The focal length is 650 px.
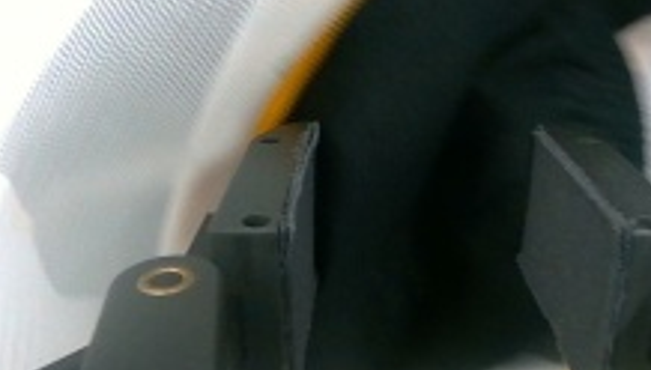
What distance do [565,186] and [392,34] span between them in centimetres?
3.8

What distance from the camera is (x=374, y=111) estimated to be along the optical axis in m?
0.105

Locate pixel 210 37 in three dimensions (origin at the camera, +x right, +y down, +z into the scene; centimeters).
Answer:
(-1.7, -2.3, 10.2)

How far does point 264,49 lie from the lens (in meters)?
0.103

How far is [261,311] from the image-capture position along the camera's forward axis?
78mm

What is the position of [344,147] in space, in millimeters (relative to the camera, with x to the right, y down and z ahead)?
(3, -6, 105)

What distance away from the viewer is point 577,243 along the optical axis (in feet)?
0.268

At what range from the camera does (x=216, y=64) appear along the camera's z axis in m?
0.103

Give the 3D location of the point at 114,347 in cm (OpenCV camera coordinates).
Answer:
(-2.0, 1.6, 6.3)

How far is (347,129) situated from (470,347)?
0.052 m

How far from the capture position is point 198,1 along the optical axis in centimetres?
10.0

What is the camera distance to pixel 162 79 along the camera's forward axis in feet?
0.341

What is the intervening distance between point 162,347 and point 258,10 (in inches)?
2.24

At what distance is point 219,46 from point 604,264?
0.065 m

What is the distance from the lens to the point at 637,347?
7.4cm

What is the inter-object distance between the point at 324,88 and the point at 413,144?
17mm

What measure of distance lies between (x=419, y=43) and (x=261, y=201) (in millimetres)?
42

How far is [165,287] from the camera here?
0.241ft
